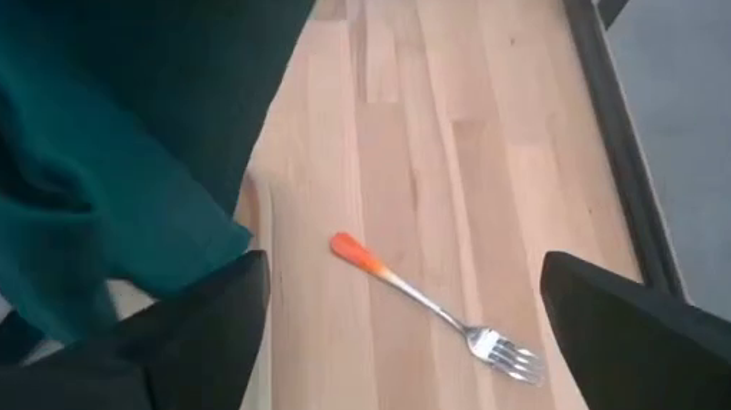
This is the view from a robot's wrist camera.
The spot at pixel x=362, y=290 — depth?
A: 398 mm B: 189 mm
A
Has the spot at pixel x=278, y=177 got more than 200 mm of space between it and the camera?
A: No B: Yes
B
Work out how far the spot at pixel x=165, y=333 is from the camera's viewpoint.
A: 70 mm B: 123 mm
A
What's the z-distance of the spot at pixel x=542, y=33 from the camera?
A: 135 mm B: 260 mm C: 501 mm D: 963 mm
C
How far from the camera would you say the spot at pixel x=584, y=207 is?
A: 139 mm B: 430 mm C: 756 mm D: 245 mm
B
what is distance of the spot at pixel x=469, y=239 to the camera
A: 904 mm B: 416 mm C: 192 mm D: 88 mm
B
